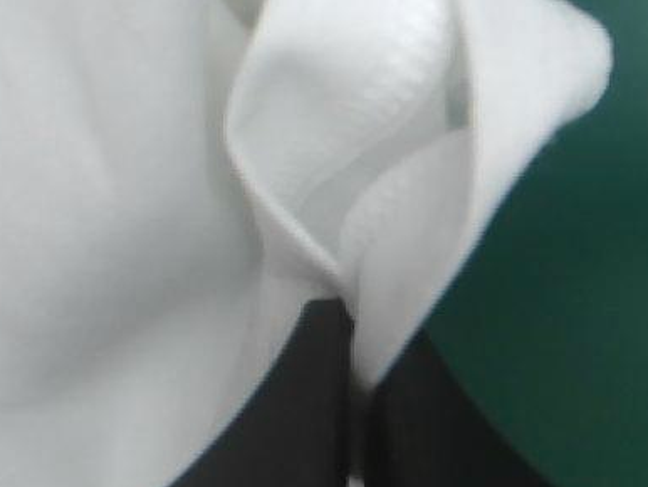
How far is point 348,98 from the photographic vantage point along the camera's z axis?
0.356 feet

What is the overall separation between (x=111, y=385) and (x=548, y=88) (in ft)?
0.332

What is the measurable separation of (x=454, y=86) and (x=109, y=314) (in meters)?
0.079

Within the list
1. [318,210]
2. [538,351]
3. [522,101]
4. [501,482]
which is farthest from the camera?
[538,351]

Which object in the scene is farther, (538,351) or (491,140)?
(538,351)

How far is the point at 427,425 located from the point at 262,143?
0.156 ft

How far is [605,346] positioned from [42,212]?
0.099 m

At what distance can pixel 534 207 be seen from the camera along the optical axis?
136mm

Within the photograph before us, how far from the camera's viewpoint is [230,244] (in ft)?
0.458

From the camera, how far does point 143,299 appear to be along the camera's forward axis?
0.490ft

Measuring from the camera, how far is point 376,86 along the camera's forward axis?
0.349ft

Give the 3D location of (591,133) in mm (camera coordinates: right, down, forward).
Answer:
(42, -17, 129)

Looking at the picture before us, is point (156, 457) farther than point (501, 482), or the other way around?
point (156, 457)

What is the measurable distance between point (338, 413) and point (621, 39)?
0.072 metres

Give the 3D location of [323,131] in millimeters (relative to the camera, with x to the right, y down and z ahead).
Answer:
(0, -15, 113)

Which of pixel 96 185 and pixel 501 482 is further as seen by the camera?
pixel 96 185

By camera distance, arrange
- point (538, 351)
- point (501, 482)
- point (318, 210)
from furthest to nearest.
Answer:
point (538, 351) > point (318, 210) > point (501, 482)

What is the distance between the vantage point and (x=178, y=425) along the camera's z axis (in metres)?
0.156

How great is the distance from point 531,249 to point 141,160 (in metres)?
0.066

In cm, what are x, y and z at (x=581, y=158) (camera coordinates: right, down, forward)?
(4.1, -1.3, 13.1)

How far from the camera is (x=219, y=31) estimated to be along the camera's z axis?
0.414ft

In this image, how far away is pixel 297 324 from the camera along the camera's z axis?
0.111 meters

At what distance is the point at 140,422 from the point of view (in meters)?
0.160
